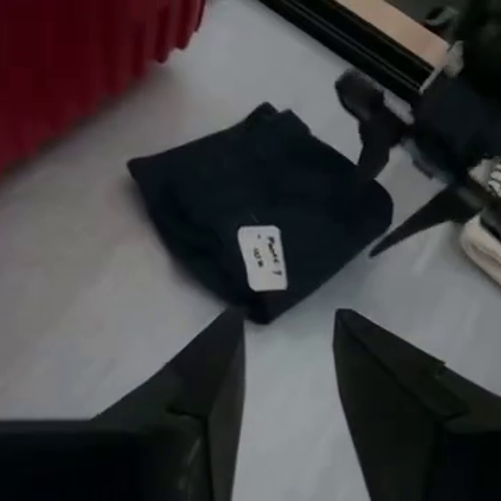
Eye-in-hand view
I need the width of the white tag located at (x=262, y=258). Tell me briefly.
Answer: I'd put it at 33 mm.
